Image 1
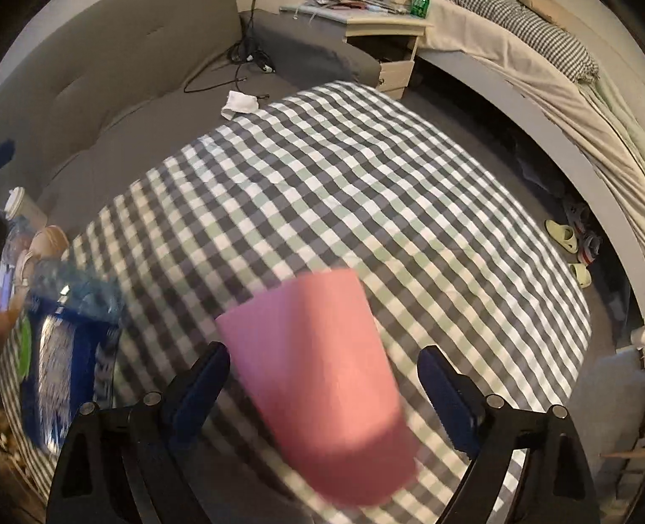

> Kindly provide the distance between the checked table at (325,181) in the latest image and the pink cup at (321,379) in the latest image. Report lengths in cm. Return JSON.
{"result_cm": 13.7}
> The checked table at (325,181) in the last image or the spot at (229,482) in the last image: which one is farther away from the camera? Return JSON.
{"result": "checked table at (325,181) in the last image"}
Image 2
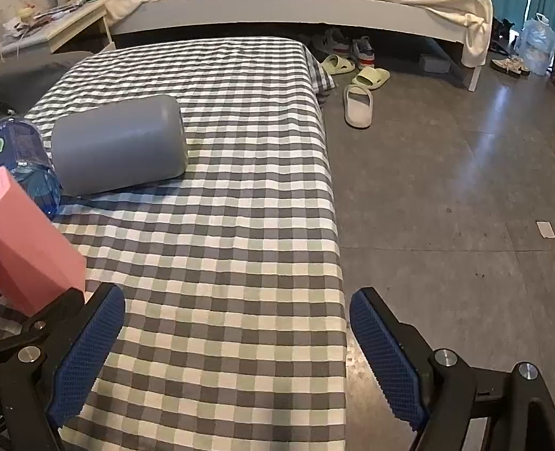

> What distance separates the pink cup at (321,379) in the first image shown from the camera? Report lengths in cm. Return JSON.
{"result_cm": 8.9}
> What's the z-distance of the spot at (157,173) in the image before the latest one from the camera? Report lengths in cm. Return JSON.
{"result_cm": 17.9}
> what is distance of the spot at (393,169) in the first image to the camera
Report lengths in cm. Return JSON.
{"result_cm": 19.1}
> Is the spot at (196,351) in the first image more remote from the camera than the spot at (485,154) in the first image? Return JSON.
{"result": false}
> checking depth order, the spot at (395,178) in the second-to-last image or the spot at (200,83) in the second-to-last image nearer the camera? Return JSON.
{"result": "spot at (395,178) in the second-to-last image"}
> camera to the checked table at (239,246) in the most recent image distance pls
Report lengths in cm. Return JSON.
{"result_cm": 22.2}
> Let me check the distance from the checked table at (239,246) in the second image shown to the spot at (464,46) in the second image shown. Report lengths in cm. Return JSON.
{"result_cm": 159.1}
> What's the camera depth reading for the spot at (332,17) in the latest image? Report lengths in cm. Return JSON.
{"result_cm": 118.7}
